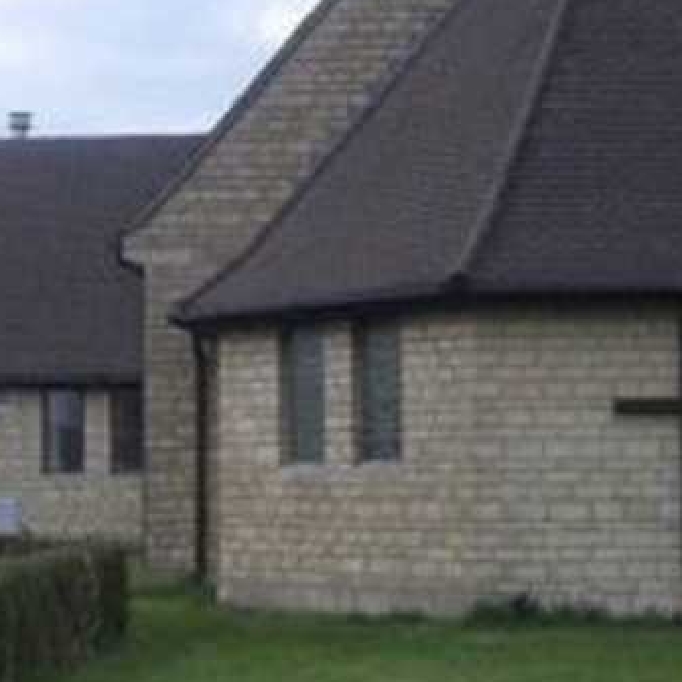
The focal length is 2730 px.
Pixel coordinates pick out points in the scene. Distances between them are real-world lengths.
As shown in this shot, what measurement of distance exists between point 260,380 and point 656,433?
15.8ft

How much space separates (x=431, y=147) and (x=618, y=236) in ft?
10.8

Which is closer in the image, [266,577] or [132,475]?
[266,577]

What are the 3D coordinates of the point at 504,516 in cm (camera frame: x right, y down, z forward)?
(142, 153, 2384)

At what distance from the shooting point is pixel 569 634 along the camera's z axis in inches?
895

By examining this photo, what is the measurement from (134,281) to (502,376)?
24.4m

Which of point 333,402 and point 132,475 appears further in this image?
point 132,475

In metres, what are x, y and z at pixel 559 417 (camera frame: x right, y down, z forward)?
(1.90, 0.66, 23.79)

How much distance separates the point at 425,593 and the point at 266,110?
26.4ft

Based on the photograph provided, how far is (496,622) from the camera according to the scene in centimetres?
2368

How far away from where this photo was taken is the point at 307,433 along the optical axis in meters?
26.3

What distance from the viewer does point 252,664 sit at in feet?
70.1

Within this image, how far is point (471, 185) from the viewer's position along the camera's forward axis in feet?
82.8

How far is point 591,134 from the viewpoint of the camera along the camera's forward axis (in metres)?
25.4

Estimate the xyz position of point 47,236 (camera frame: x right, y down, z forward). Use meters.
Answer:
(-5.36, -1.91, 49.92)

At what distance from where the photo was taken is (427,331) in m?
24.4

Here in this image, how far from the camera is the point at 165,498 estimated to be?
104ft

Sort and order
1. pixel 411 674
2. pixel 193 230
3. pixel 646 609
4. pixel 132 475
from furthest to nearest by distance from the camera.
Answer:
pixel 132 475 > pixel 193 230 > pixel 646 609 > pixel 411 674

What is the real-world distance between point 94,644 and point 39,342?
79.7 ft

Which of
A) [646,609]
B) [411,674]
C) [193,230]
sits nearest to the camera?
[411,674]

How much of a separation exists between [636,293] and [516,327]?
110 cm

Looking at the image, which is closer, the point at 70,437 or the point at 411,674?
the point at 411,674

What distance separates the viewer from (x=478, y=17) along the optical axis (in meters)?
28.7
